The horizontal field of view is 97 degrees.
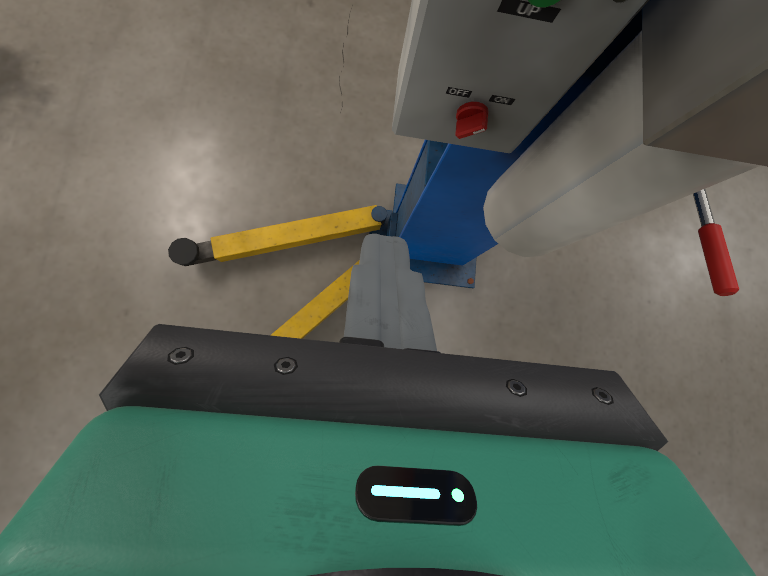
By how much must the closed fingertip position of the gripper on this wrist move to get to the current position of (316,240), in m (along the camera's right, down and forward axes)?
(-0.291, -0.189, 1.318)

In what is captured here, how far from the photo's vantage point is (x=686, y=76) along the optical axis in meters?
0.26

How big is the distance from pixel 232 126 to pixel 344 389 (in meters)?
1.85

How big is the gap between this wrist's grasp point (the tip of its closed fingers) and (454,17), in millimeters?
267

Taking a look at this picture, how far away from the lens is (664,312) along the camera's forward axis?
1.71 metres

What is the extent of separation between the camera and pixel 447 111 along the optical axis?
422mm

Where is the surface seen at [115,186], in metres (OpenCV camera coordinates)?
(-1.179, -0.446, 1.504)

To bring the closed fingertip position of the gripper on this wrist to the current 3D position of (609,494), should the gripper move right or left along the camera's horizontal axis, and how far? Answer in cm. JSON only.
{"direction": "right", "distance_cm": 3.9}

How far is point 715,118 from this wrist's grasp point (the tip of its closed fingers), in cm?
28.0

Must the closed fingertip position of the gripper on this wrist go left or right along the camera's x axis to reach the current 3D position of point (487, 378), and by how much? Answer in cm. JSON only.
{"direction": "right", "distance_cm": 2.4}

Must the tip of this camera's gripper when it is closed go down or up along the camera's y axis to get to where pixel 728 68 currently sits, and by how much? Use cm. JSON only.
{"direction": "up", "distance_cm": 12.9}

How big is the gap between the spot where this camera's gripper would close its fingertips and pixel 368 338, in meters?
0.07

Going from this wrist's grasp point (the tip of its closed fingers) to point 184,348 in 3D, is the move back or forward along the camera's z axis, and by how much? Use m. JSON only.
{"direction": "back", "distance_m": 0.094}

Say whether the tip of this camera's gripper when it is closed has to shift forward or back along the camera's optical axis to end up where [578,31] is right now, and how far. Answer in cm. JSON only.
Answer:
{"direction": "forward", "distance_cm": 13.7}

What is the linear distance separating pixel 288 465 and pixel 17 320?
198.8cm

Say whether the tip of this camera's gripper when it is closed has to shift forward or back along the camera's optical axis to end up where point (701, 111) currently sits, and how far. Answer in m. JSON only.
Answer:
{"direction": "forward", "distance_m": 0.082}

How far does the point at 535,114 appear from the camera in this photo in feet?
1.35

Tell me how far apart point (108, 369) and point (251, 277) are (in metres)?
0.67

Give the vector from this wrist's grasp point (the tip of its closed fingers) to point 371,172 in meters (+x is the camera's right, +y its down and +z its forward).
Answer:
(-0.059, -0.538, 1.480)

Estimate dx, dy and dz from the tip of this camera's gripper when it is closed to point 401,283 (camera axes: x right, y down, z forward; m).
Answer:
(0.007, 0.015, -0.039)
